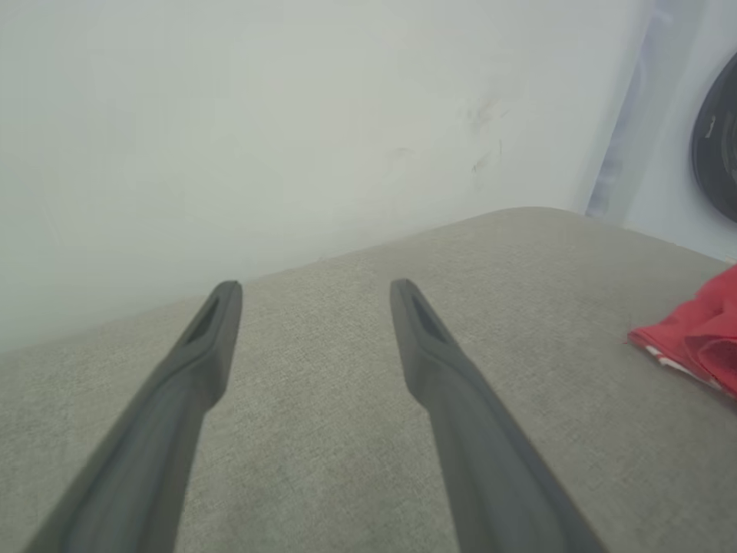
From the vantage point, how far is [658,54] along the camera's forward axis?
855 millimetres

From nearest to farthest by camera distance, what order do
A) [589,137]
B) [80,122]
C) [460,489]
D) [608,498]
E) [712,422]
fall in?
[460,489]
[608,498]
[712,422]
[80,122]
[589,137]

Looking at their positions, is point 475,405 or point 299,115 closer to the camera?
point 475,405

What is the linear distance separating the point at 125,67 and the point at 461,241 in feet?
1.309

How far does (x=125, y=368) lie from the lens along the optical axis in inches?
9.38

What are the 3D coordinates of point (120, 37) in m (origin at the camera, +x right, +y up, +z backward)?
(-0.240, 0.233, -0.326)

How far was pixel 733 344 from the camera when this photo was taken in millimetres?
241

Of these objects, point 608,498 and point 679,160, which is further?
point 679,160

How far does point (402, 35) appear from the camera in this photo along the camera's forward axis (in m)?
0.513

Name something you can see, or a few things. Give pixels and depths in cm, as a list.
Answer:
- white wall (148,139): 37.7 cm

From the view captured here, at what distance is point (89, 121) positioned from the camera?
0.339 metres

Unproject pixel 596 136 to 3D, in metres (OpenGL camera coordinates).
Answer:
(0.541, 0.337, -0.929)

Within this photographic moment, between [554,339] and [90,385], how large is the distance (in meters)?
0.318

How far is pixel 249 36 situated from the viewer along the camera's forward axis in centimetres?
39.6

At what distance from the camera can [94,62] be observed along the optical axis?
322 millimetres

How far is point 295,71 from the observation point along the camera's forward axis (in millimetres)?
445

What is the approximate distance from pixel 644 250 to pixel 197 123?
1.717 ft

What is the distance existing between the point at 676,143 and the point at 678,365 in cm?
91.8
